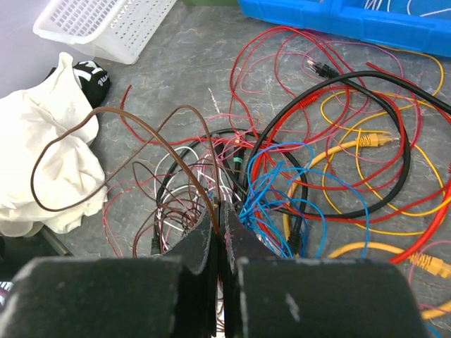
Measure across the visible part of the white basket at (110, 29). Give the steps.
Real span: about 24.5 cm
Opposite edges: (34, 32), (154, 32)
Span in pixels = 154 - 34 = 120 px
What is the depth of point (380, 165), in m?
0.298
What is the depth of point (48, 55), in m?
0.620
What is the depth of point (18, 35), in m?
0.570
